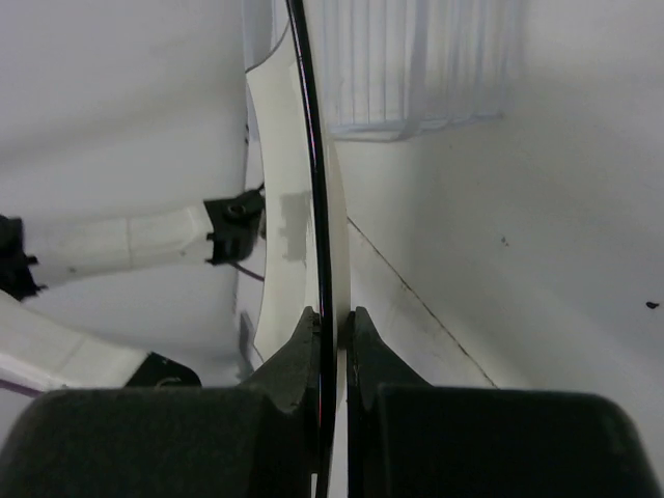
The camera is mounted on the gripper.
Does point (437, 186) fall at a range of less than 0.7 metres from the camera?
Answer: Yes.
Does point (316, 377) fall at a range of less than 0.22 metres from the camera?
Answer: Yes.
Does point (425, 164) fall at a range of less than 0.2 metres from the camera?
Answer: No.
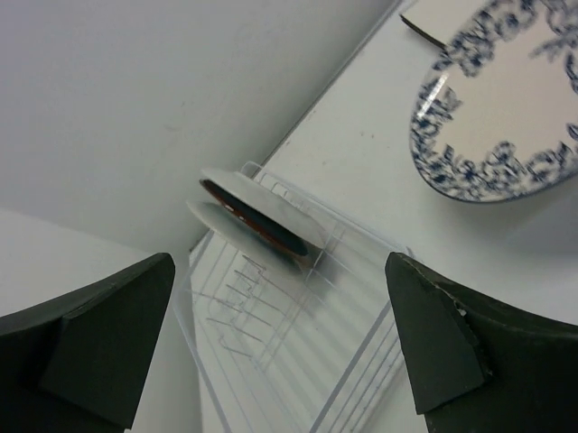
Does point (475, 356) fall at a range of less than 0.1 metres from the camera?
Answer: Yes.
Does point (370, 406) fall at a range of less than 0.87 metres from the camera?
Answer: Yes.
Does point (486, 329) fall at a range of less than 0.03 metres from the camera?
Answer: No.
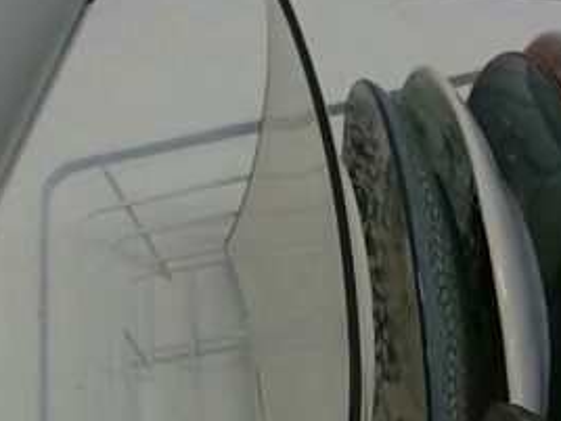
Does point (436, 118) fall at a range of less than 0.1 metres from the camera?
Answer: No.
Does point (183, 170) fall at a range of less than 1 metre from the camera?
Answer: Yes.
Does point (392, 176) fall at a range of less than 0.6 metres from the camera?
Answer: Yes.
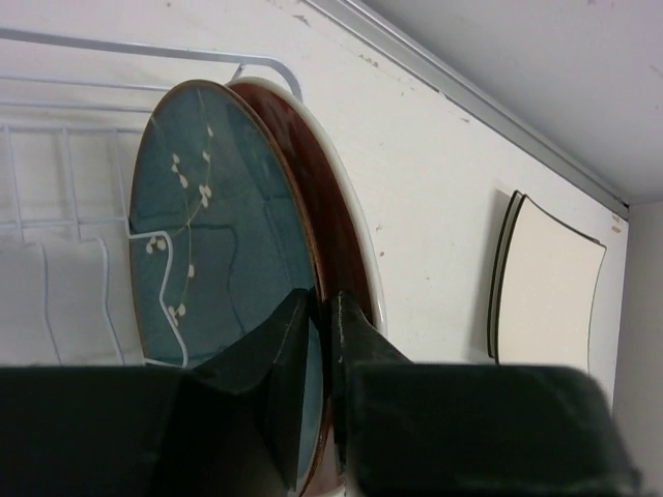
Does point (25, 30) fall at a range of less than 0.1 metres from the camera?
Answer: No.
Does point (63, 208) fall at a range of less than 0.4 metres from the camera?
Answer: Yes.
Does point (454, 278) fall at a range of less than 0.94 metres from the camera?
Answer: Yes.
